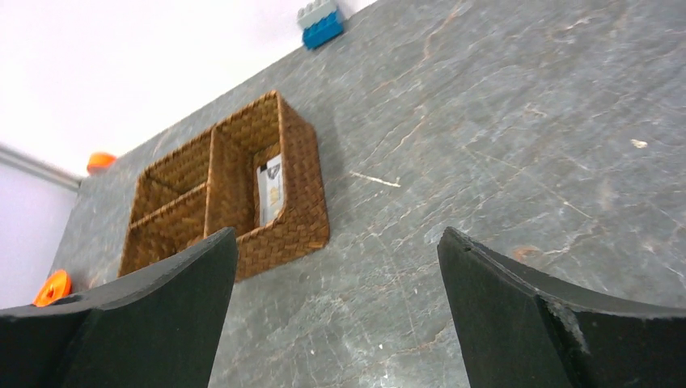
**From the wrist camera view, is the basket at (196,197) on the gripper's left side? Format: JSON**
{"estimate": true}

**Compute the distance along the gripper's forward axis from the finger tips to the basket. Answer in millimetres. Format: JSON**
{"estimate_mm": 185}

